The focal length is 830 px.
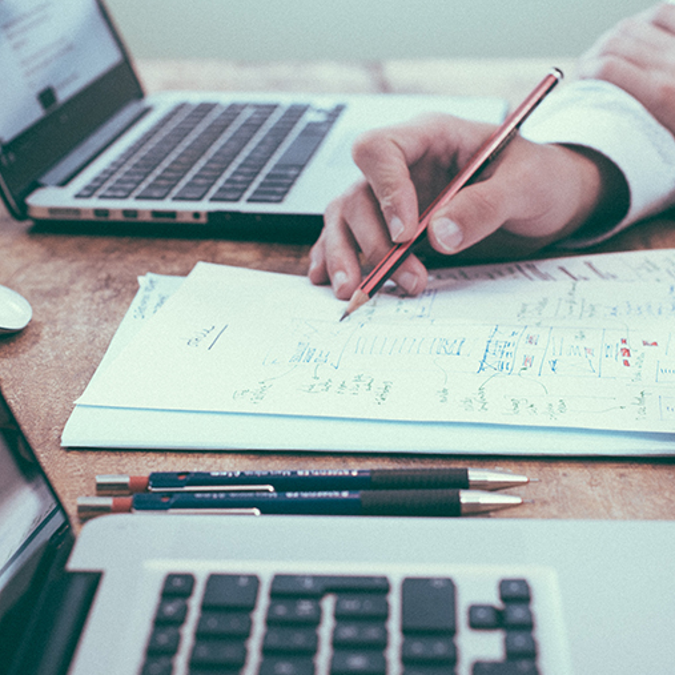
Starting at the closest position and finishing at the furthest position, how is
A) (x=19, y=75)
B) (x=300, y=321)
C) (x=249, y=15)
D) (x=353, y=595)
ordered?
1. (x=353, y=595)
2. (x=300, y=321)
3. (x=19, y=75)
4. (x=249, y=15)

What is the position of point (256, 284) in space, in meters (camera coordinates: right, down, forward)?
(-0.05, -0.03, 0.54)

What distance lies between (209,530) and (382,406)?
0.12 meters

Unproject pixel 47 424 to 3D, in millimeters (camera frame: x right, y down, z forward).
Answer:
(-149, 44, 429)

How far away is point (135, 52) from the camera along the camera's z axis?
1845 millimetres

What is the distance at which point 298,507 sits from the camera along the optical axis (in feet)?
1.15

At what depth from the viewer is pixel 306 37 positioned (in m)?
1.79

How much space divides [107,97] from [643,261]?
520 mm

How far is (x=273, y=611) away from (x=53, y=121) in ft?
1.78

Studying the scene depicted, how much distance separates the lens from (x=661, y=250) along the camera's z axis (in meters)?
0.57

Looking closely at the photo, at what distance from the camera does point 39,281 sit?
577 mm

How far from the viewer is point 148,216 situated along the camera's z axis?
627 mm

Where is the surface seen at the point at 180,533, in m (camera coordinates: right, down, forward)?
(-0.06, 0.07, 0.32)

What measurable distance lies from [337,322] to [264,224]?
15cm

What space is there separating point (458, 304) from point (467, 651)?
27 centimetres

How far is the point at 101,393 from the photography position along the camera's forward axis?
0.43m

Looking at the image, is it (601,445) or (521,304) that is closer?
(601,445)

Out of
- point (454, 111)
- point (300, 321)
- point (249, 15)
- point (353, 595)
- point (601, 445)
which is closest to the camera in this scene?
point (353, 595)

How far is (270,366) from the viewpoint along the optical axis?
1.46 ft

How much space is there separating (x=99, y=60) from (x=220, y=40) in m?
1.09

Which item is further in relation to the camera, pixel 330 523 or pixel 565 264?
pixel 565 264

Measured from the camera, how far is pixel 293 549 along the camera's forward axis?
31 cm

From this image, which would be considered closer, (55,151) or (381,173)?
(381,173)
